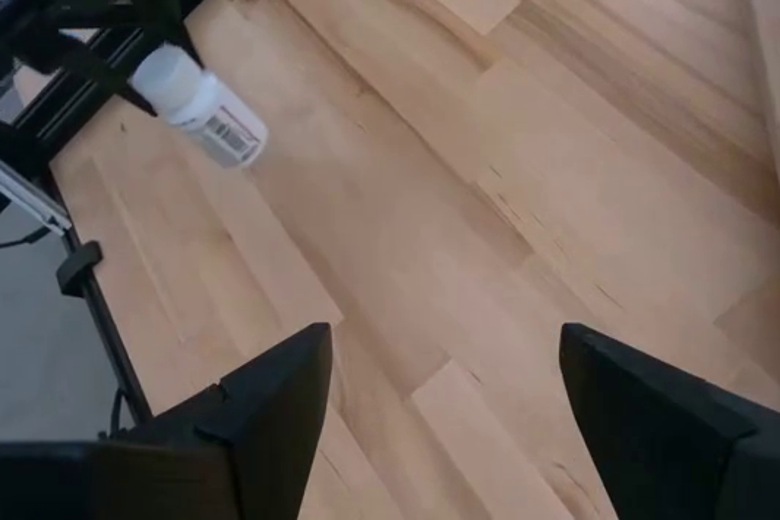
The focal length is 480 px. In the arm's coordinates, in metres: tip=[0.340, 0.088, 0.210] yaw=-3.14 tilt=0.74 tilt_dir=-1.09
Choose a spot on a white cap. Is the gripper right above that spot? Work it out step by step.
White cap: at (167, 78)
Spot straight below the gripper: (557, 377)
Error right in the picture ≈ -0.224 m
Error up in the picture ≈ 0.194 m
Picture right, in the arm's axes = (cos(yaw), sin(yaw)) = (cos(-3.14), sin(-3.14)) = (-1.000, -0.002)
Picture up, in the arm's axes = (-sin(yaw), cos(yaw)) = (0.002, -1.000)
Move = error right · picture right + error up · picture up = -0.224 · (-1.000, -0.002) + 0.194 · (0.002, -1.000) = (0.224, -0.194) m
Target = tip + move = (0.340, 0.088) + (0.224, -0.194) = (0.564, -0.106) m
Length of the move = √(0.224² + (-0.194)²) = 0.296 m
Lined up (within 0.02 m)? 0.296 ≥ 0.02, so no
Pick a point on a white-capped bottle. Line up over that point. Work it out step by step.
White-capped bottle: at (196, 103)
Spot straight below the gripper: (557, 377)
Error right in the picture ≈ -0.219 m
Error up in the picture ≈ 0.188 m
Picture right, in the arm's axes = (cos(yaw), sin(yaw)) = (cos(-3.14), sin(-3.14)) = (-1.000, -0.002)
Picture up, in the arm's axes = (-sin(yaw), cos(yaw)) = (0.002, -1.000)
Move = error right · picture right + error up · picture up = -0.219 · (-1.000, -0.002) + 0.188 · (0.002, -1.000) = (0.219, -0.188) m
Target = tip + move = (0.340, 0.088) + (0.219, -0.188) = (0.559, -0.100) m
Length of the move = √(0.219² + (-0.188)²) = 0.289 m
Lined up before moving (within 0.02 m)? 0.289 ≥ 0.02, so no
